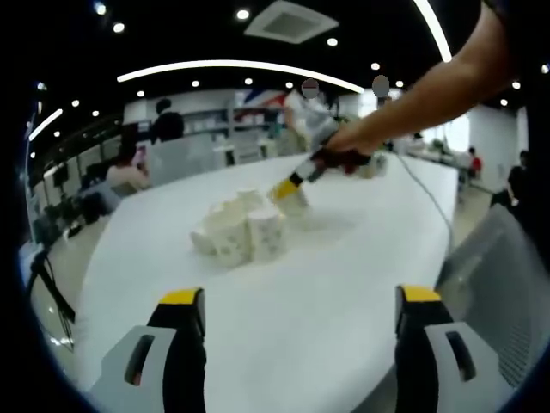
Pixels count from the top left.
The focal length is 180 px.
Quick question, how long is the paper cup located at (266,228)? A rough figure will do.
Approximately 9 centimeters.
Looking at the picture, what's the actual width of the paper cup located at (266,228)? A rough figure will do.
Approximately 6 centimeters.
